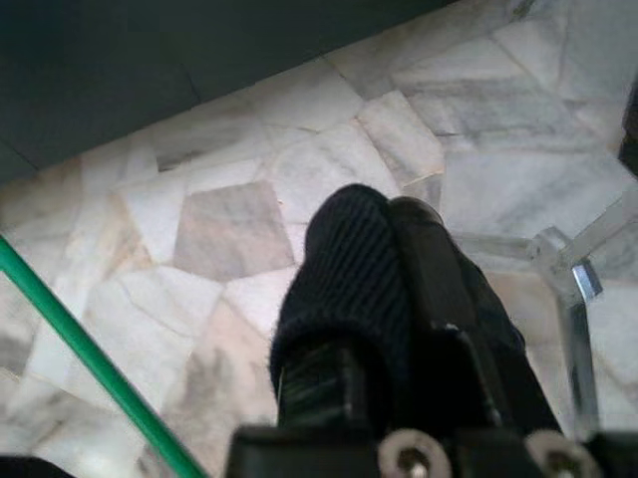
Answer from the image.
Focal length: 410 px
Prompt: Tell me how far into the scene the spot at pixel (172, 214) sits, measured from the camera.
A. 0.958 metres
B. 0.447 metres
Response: A

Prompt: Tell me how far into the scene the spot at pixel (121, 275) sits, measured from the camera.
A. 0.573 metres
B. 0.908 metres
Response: B

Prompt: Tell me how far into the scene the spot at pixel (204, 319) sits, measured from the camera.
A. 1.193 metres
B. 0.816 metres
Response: B

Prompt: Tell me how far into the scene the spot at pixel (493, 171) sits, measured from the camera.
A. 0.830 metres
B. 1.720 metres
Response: A

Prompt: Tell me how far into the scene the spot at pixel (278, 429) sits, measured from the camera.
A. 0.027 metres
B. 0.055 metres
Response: B

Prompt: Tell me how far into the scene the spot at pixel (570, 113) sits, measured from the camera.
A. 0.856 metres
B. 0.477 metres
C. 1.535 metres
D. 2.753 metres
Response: A

